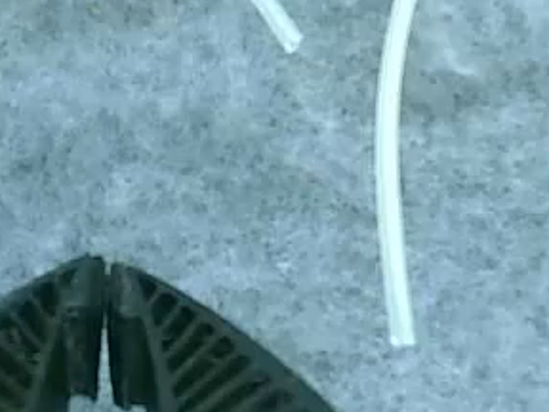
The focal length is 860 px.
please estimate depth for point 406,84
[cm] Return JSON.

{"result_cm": 14.2}

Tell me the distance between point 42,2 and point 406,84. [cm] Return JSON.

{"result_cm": 6.1}

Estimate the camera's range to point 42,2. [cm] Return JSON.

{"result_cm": 13.5}

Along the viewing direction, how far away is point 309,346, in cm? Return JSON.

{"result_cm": 13.8}

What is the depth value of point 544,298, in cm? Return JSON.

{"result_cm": 14.3}

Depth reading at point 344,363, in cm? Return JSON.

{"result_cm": 13.8}

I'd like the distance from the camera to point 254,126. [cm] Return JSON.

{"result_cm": 13.9}

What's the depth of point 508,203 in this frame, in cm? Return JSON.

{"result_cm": 14.3}

